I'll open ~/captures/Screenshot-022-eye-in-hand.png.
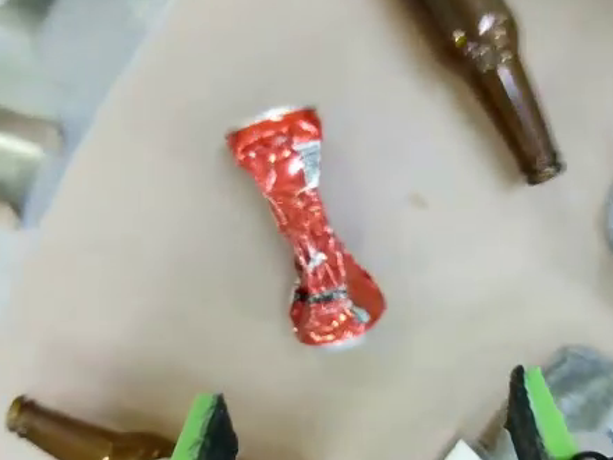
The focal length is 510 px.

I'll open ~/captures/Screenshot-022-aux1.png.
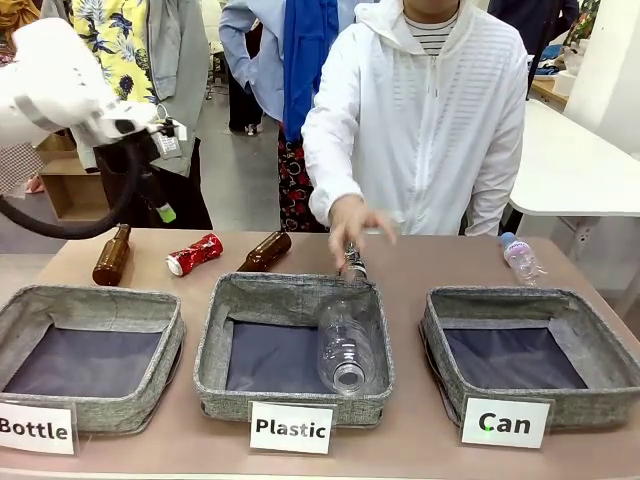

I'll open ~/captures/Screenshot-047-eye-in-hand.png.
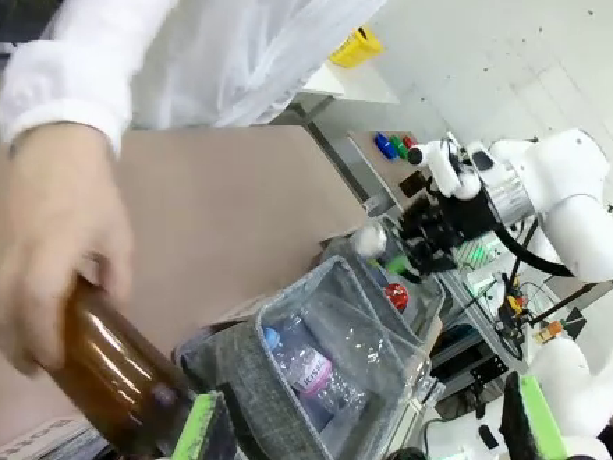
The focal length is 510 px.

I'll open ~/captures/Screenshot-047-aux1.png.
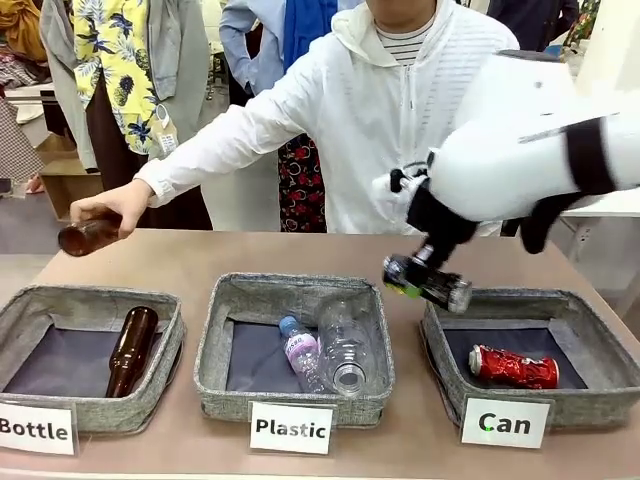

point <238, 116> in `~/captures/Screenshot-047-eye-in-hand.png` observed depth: 93.8 centimetres
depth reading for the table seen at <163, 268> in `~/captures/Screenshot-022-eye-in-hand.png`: 28.8 centimetres
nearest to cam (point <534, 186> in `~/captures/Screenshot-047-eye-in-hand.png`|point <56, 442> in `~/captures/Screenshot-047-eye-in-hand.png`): point <56, 442> in `~/captures/Screenshot-047-eye-in-hand.png`
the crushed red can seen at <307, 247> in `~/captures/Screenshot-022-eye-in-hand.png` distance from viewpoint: 24.4 centimetres
